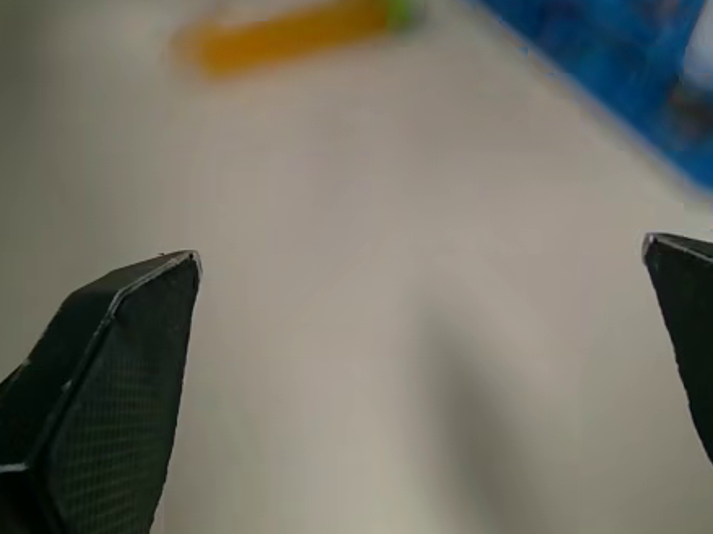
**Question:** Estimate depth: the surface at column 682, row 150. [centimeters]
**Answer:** 24.8 cm

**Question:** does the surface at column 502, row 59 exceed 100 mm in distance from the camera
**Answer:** yes

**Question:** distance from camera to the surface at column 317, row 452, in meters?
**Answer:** 0.185 m

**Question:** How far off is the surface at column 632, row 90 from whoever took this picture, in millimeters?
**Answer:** 261 mm

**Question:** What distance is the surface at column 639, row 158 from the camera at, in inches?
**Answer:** 10.0 in

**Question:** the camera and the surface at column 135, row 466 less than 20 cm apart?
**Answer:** yes

